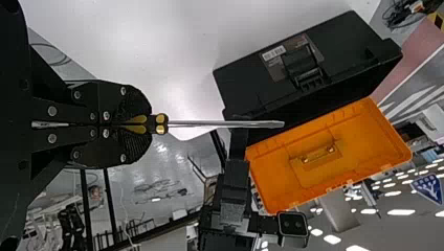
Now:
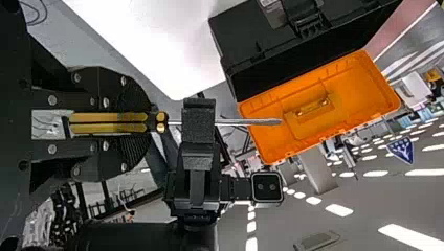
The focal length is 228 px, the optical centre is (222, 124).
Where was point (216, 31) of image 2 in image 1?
[219, 84]
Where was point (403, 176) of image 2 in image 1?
[433, 216]
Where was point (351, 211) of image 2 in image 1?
out of view
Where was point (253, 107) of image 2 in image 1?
[259, 152]
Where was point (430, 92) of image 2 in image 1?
out of view
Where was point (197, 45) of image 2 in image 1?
[202, 93]
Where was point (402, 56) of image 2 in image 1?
[420, 90]
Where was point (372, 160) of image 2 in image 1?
[396, 196]
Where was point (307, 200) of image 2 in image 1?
[325, 238]
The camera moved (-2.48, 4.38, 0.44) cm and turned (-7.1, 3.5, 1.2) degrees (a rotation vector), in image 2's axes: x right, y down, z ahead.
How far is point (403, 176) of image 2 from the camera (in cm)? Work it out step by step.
In image 1: (433, 216)
Lens distortion: small
Corrected for the turn = (433, 216) rotated by (7.1, -3.5, -1.2) degrees = (403, 177)
Disparity in y = 177 - 176 = 1 px, too small to triangulate
Depth by eye ≈ 541.2 cm
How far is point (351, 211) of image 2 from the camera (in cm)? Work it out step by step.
In image 1: out of view, so can't triangulate
Depth by eye ≈ 507.1 cm
